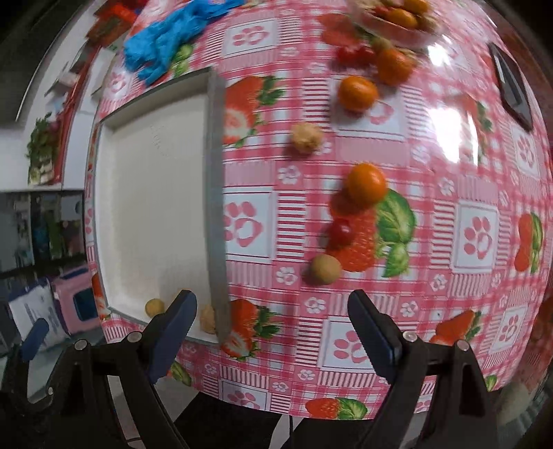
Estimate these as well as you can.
> Work out how far point (428, 216) is from the camera's viewpoint. In centimetres, please. A rough figure will do.
14 centimeters
> quick q: point (250, 238) farther from cam than point (116, 312)? Write 1 for yes and 0 for no.
0
> Judging by depth only, is point (147, 201) nearer to the viewer than point (393, 133)? Write 1 for yes and 0 for no.
0
> If I drew a straight line from point (116, 312) to point (147, 201), how long would it be (centimetres)? A rough figure will do.
17 centimeters
> distance camera point (219, 191)
In centimetres, please. A rough figure will do.
18 centimeters
